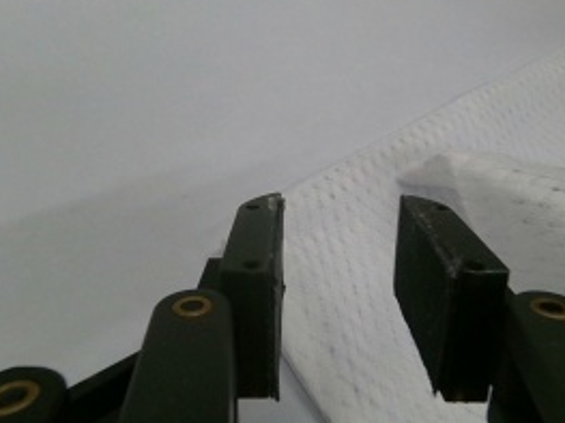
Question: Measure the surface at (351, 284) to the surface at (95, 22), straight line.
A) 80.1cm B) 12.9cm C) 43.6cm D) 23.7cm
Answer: B

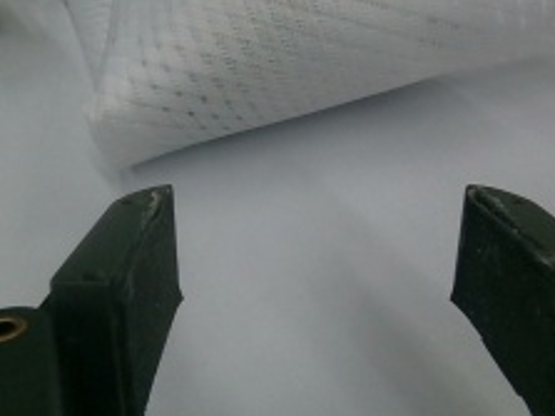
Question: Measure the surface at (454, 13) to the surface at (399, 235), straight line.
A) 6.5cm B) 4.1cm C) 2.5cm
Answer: A

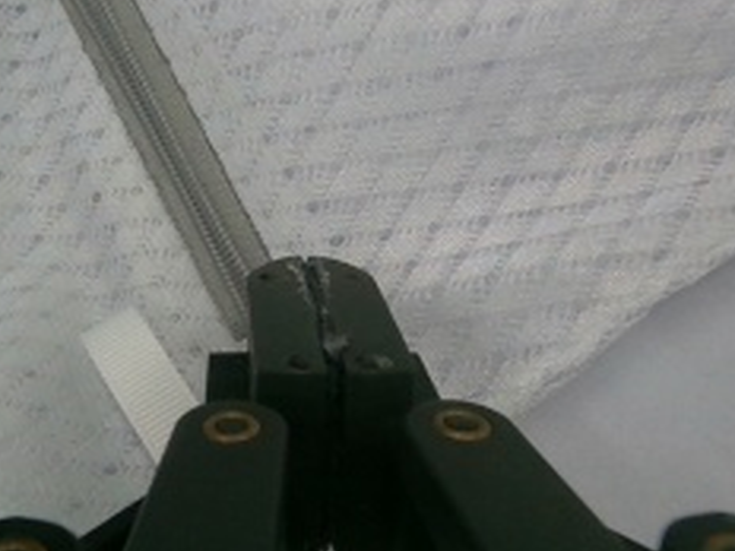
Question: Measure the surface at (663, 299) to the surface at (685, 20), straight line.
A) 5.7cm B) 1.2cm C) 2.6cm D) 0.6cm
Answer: A

